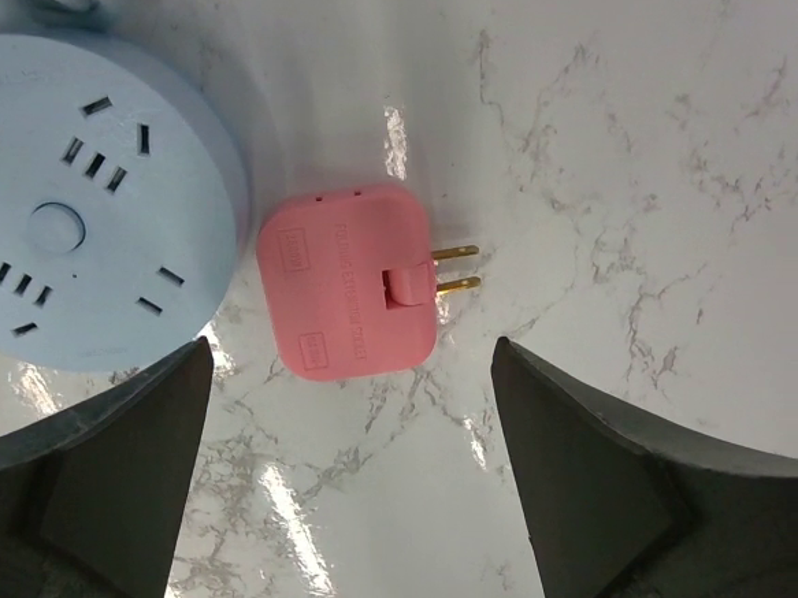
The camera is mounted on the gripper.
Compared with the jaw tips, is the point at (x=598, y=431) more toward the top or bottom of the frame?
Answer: Bottom.
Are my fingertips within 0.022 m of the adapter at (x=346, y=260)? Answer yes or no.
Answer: No.
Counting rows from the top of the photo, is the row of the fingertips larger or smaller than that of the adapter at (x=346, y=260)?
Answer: Larger.
